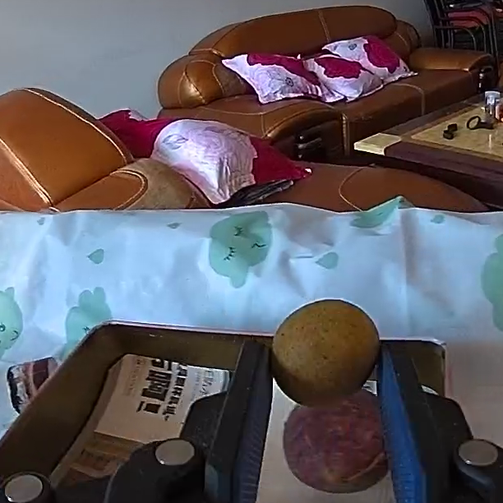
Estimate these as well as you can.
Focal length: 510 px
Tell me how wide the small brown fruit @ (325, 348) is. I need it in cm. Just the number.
2.3

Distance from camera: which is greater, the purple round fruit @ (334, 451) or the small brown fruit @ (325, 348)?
purple round fruit

